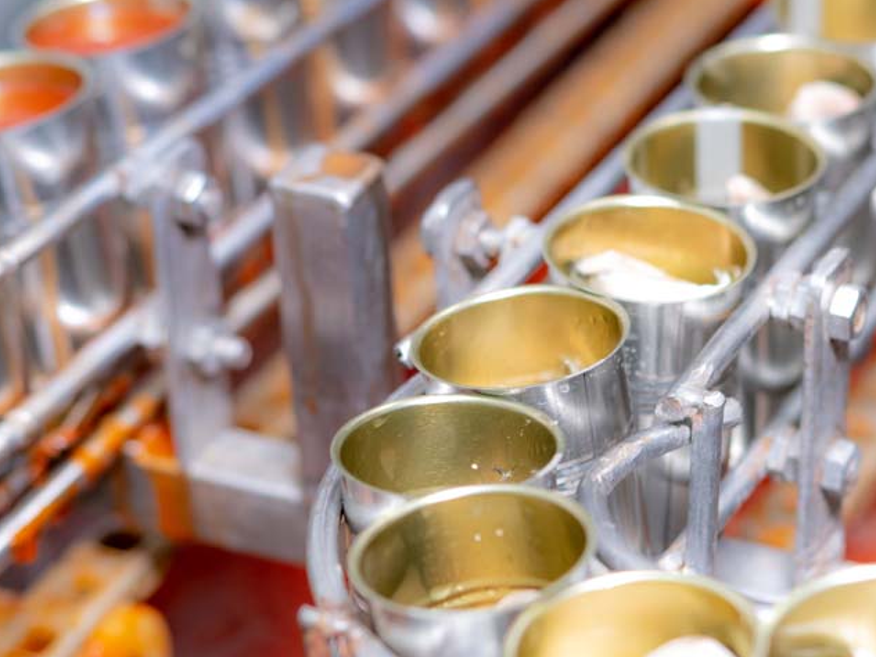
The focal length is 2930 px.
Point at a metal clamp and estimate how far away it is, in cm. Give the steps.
Location: (466, 240)
Opposite edges: (449, 305), (476, 186)
Apparent size = sqrt((476 - 449)^2 + (305 - 186)^2) = 122 px
Actual size ≈ 3.2 cm
Depth = focal length * actual size / apparent size = 2930 * 3.2 / 122 = 76.9 cm
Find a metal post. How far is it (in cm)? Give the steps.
Location: (333, 291)
Opposite edges: (320, 477), (333, 151)
Apparent size = sqrt((333 - 320)^2 + (477 - 151)^2) = 326 px
Actual size ≈ 8.9 cm
Depth = focal length * actual size / apparent size = 2930 * 8.9 / 326 = 80.0 cm
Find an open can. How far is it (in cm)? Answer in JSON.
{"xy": [33, 180], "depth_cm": 82.4}
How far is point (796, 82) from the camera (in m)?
0.841
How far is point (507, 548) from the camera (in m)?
0.655
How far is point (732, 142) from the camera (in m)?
0.800
